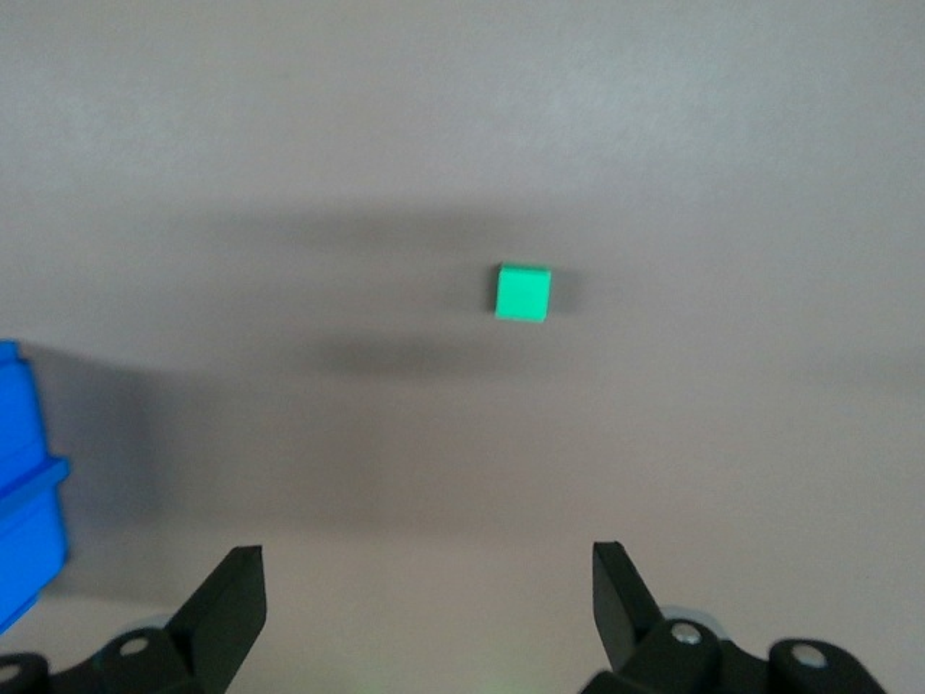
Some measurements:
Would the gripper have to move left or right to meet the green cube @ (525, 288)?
Right
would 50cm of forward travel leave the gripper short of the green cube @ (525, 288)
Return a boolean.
False
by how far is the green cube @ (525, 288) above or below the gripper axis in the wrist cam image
7.5cm up
